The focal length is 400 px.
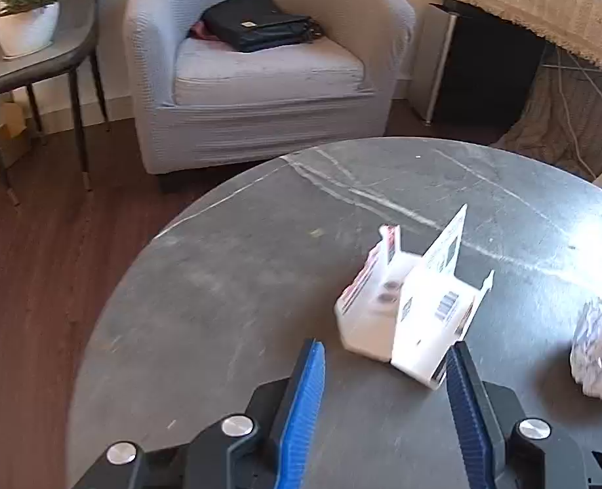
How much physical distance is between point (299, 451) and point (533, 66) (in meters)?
1.764

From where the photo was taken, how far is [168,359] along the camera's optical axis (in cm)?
18.6

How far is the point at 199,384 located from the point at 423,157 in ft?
0.836

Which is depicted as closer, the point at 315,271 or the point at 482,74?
the point at 315,271

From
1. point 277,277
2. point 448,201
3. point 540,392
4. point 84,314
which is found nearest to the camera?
point 540,392

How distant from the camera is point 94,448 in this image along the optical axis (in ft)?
0.488

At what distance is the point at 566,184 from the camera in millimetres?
314

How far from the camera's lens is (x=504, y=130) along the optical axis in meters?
1.538

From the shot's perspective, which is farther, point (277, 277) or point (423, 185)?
point (423, 185)

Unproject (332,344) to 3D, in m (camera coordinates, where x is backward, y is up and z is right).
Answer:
(-0.195, -0.049, 0.014)

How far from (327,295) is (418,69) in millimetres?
1563

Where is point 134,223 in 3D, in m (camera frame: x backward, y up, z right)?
(-1.046, 0.056, -0.464)

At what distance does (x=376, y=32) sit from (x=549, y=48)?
95.2 cm

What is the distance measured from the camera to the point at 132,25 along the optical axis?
722 mm

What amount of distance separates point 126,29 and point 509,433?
93.9cm

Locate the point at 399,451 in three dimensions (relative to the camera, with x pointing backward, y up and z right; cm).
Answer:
(-15.4, -8.9, 3.9)

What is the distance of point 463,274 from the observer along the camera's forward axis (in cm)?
23.1

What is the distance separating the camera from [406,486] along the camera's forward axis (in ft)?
0.465

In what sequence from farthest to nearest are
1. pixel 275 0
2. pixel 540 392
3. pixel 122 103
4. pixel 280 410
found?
pixel 122 103
pixel 275 0
pixel 540 392
pixel 280 410

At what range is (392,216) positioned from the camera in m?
0.268

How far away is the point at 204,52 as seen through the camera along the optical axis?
38.58 inches

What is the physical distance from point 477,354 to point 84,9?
145.9cm

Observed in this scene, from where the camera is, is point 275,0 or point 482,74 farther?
point 482,74
